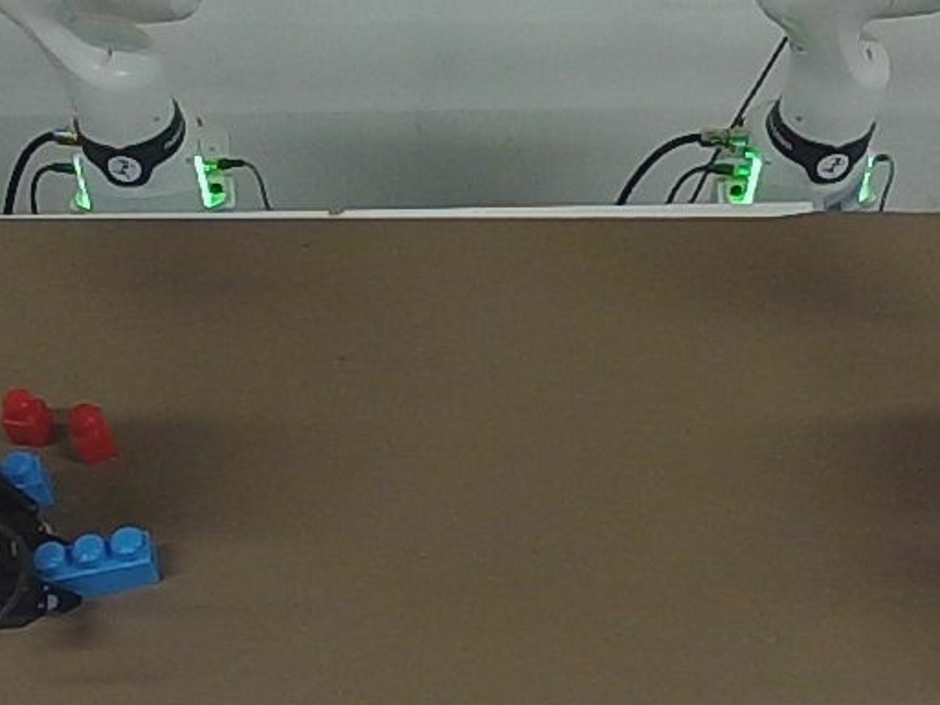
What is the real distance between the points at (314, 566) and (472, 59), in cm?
111.8
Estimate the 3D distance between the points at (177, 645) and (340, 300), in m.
0.405
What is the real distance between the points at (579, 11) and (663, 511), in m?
1.039
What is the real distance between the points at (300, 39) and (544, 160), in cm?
48.0
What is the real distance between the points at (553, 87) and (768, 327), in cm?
86.9
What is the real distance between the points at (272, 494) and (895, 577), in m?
0.561
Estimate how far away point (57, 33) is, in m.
1.156
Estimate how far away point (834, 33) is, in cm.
117.0
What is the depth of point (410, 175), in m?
2.024
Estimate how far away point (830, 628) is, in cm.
96.4
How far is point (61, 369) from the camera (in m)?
1.109
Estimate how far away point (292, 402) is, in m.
1.092
